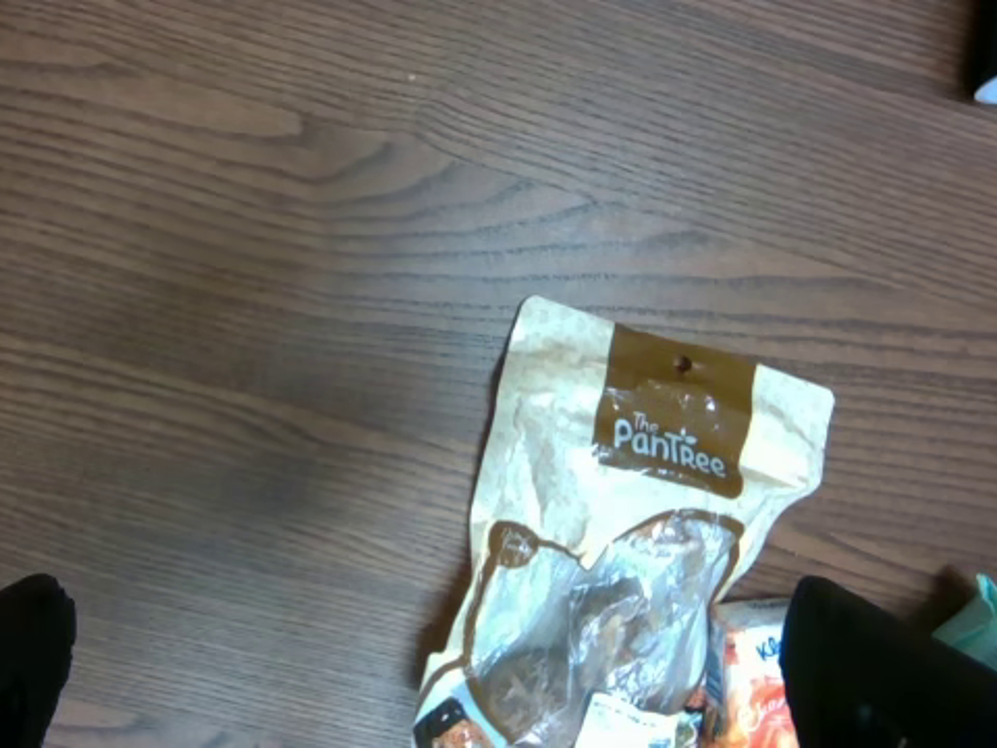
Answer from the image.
Along the direction of approach, how far does the teal packet seen at [989, 630] lie ahead of the tips in mm? Number only. 158
How far should the hand move laterally to line up with the beige snack pouch seen at [657, 445] in mm? 103 right
From the jaws, how far left or right is the teal packet seen at [989, 630] in mm? 268 right
How far ahead, along the approach direction, is the beige snack pouch seen at [657, 445] from the gripper fingers in mm? Number only. 176
